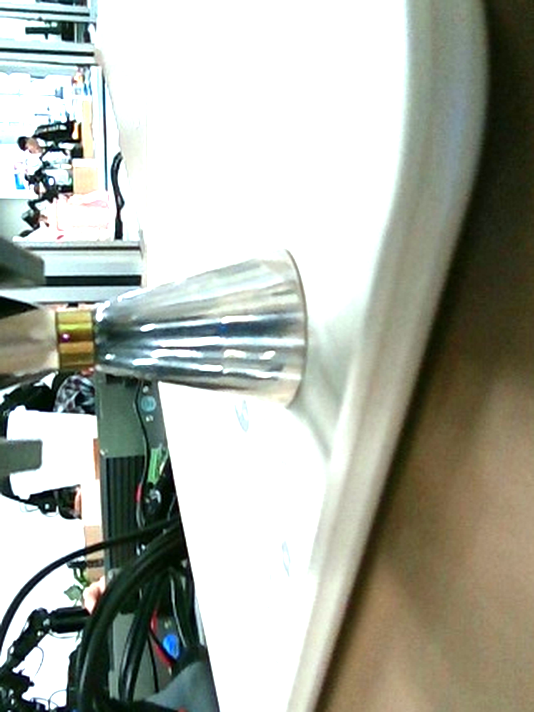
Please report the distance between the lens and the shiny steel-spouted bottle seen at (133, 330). 14.8cm
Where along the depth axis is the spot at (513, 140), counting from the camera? 8.1cm
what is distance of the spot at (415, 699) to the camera 10.8cm
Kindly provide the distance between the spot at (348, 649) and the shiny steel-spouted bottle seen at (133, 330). 8.6cm
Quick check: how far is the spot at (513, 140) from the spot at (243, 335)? 7.8cm
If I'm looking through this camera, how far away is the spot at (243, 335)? 14.7cm
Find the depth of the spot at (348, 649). 13.8cm
